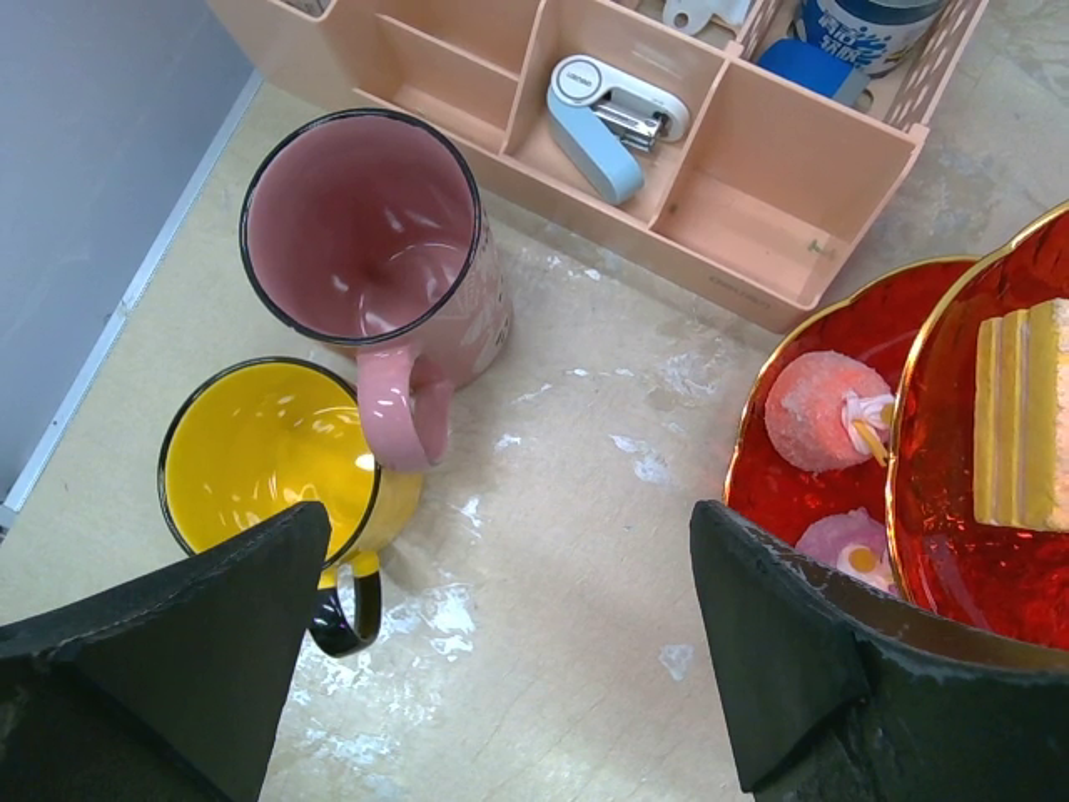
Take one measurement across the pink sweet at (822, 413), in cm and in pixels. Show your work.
Actual span ≈ 5.4 cm
Opposite edges: (805, 468), (841, 355)
Span in the image = √((841 − 805)² + (468 − 355)²) = 119 px
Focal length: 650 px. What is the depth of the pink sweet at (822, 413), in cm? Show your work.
Distance from the camera = focal length × actual span ÷ span in the image = 650 × 5.4 ÷ 119 = 29.5 cm
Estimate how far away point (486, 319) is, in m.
0.274
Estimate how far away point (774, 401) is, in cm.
29.6
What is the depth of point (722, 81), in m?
0.264
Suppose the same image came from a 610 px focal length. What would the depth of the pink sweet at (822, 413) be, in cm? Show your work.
Distance from the camera = focal length × actual span ÷ span in the image = 610 × 5.4 ÷ 119 = 27.7 cm
